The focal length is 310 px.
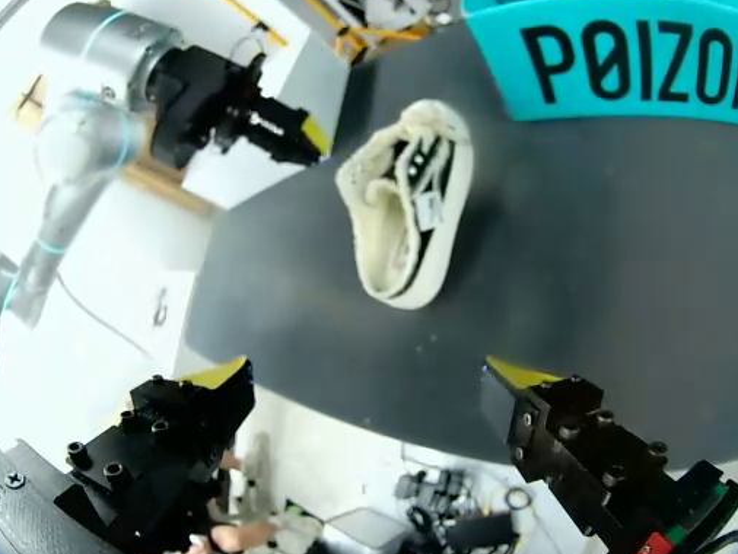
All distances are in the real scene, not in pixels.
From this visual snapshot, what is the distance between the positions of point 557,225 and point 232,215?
688 mm

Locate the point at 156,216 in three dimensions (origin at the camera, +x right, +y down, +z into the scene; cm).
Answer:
(-105.4, -28.2, 125.5)

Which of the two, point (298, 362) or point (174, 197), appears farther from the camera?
point (174, 197)

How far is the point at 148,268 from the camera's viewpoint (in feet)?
4.05

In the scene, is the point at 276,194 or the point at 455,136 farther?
the point at 276,194

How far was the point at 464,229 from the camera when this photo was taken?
1.042ft

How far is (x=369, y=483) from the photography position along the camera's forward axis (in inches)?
37.69

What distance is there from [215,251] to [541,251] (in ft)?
2.30

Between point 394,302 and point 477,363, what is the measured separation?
0.10 metres

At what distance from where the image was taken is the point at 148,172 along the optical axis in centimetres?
108.5

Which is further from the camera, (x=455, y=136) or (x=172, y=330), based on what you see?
(x=172, y=330)

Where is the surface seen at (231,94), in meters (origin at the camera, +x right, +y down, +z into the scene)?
(-0.120, -0.156, 0.215)

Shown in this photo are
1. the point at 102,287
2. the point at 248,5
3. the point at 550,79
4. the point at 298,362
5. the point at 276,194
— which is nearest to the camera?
the point at 550,79

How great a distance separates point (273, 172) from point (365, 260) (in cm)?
36.8

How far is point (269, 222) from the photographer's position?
56.9 cm

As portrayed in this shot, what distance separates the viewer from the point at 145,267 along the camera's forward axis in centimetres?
122.3

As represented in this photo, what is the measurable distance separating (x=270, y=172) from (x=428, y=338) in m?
0.46

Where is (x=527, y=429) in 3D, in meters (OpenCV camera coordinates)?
(0.044, 0.043, 0.071)

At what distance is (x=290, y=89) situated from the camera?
17.65 inches

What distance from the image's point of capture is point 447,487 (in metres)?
0.74

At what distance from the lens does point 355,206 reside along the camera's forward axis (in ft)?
1.02

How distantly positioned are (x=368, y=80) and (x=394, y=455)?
1.08 m

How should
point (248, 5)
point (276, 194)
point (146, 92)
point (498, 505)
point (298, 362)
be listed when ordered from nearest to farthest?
point (146, 92), point (298, 362), point (276, 194), point (498, 505), point (248, 5)
